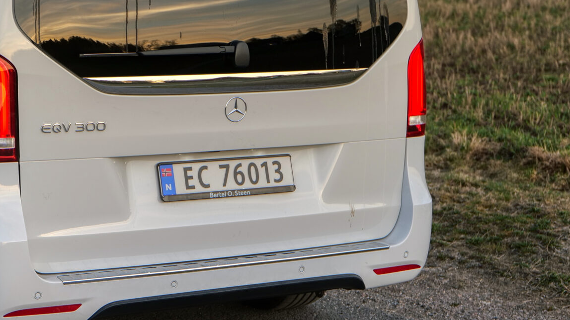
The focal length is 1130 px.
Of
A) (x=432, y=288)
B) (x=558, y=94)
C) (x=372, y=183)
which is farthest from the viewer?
(x=558, y=94)

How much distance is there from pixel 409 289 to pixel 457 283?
257 millimetres

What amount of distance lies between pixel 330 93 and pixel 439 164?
4323 millimetres

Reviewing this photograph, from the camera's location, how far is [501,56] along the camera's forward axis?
13726 millimetres

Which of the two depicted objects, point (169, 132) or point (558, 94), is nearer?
point (169, 132)

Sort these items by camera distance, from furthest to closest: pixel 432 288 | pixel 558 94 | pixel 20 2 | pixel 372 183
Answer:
pixel 558 94
pixel 432 288
pixel 372 183
pixel 20 2

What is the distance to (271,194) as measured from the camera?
4272 mm

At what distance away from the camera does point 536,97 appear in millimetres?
11012

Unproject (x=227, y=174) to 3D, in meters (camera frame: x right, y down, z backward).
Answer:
(-0.21, 0.05, -4.18)

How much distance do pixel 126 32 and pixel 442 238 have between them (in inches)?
124

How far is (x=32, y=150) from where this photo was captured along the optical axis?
3.81 meters

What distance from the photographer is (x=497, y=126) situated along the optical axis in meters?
9.74

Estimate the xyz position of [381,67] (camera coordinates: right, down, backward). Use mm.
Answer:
(377, -366, -4502)

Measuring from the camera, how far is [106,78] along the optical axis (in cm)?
389

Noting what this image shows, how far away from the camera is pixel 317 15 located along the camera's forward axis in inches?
169

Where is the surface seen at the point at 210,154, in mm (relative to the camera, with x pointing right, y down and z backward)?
(-274, -21, -4142)

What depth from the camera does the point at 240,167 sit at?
421 cm

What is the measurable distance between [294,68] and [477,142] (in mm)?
4907

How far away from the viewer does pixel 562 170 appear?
26.7 feet

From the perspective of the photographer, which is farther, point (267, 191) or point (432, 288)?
point (432, 288)

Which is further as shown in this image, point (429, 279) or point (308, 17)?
point (429, 279)

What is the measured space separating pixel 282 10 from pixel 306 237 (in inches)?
34.2

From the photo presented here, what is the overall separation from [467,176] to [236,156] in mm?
4180
